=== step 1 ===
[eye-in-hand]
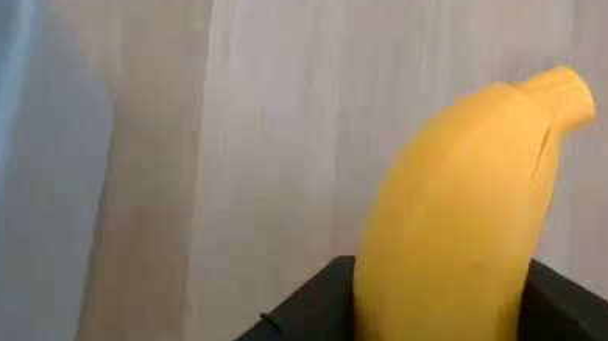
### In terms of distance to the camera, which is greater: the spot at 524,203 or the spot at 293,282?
spot at 293,282

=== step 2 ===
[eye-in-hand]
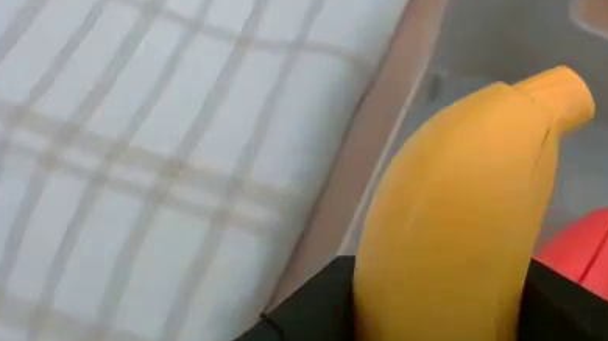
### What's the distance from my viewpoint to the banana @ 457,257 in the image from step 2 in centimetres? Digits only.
8.3

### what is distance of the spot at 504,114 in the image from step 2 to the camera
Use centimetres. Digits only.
8.8

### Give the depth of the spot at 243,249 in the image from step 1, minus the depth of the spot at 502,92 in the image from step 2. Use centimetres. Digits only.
9.1

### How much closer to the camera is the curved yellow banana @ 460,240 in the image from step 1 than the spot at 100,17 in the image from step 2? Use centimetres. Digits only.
13.7

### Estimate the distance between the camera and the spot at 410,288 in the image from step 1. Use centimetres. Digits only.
8.4

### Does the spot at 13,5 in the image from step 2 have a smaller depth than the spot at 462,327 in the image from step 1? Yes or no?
No.

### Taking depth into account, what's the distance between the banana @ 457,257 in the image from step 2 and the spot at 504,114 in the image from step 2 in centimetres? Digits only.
2.8

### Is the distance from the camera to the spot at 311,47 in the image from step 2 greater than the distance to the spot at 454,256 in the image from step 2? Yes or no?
Yes.

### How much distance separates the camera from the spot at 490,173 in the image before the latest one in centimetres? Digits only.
8.4

